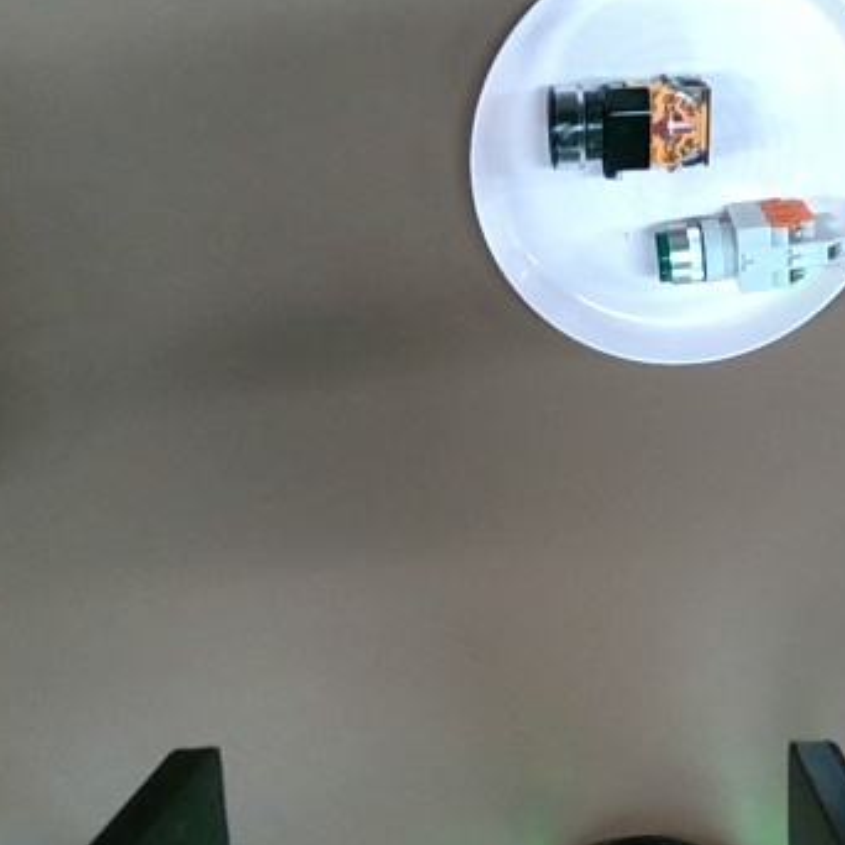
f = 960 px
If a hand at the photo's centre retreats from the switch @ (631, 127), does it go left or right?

left

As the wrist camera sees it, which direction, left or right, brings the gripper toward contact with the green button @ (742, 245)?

right

